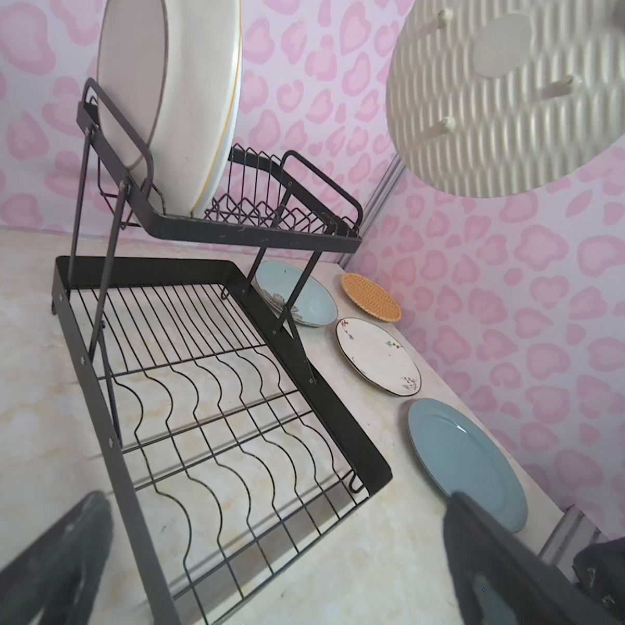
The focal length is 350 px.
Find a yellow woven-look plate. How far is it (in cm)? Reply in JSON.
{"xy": [365, 291], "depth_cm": 92.5}
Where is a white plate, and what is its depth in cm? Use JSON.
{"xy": [170, 44], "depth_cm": 21.5}
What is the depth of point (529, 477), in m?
0.664
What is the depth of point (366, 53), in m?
0.695
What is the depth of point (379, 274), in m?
0.990
